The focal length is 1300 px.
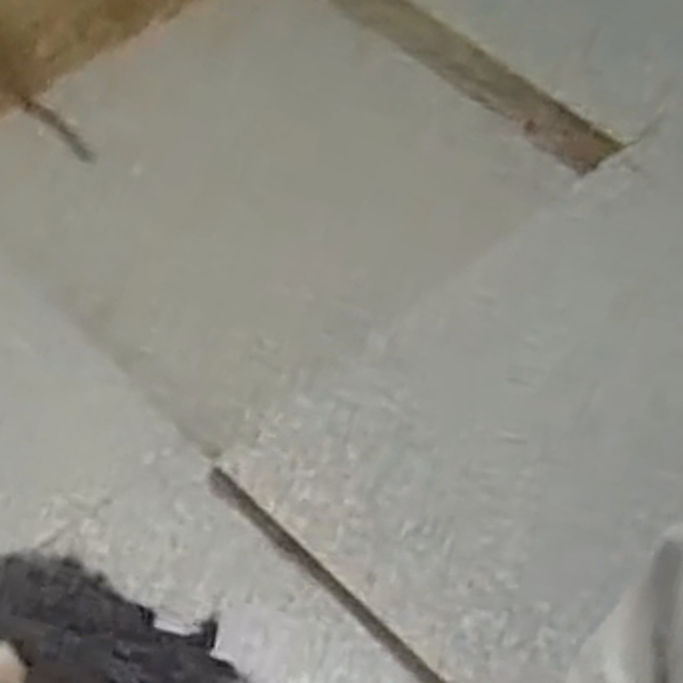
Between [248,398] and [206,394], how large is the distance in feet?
0.19

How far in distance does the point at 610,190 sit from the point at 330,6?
68.3 centimetres

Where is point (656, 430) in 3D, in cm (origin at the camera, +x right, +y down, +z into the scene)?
(43.1, 12.2, 176.7)

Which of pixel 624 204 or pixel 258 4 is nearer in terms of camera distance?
pixel 624 204

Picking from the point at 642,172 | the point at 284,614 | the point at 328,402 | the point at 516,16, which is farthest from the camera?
the point at 516,16

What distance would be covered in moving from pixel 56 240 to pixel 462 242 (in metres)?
0.65

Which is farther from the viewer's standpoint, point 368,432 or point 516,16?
point 516,16

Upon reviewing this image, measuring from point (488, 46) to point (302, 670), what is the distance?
1154 mm

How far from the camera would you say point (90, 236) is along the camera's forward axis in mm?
2135

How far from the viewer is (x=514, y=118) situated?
218.7 centimetres

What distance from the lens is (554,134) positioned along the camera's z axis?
2.15 metres

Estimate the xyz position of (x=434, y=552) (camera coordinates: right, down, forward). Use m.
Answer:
(0.119, 0.268, 1.632)

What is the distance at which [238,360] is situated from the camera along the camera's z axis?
1.83m

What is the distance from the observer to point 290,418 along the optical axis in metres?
1.76

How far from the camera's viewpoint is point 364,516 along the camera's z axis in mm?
1665

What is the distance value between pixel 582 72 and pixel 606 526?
875 millimetres

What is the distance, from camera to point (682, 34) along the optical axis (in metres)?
2.22

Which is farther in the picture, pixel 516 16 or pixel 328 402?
pixel 516 16

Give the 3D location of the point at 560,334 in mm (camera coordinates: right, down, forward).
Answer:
(315, -9, 1876)

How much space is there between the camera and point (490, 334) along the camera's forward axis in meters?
1.88

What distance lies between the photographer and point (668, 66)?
86.19 inches

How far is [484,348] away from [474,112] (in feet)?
1.67

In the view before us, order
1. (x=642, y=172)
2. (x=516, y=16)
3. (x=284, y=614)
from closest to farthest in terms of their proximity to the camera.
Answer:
1. (x=284, y=614)
2. (x=642, y=172)
3. (x=516, y=16)
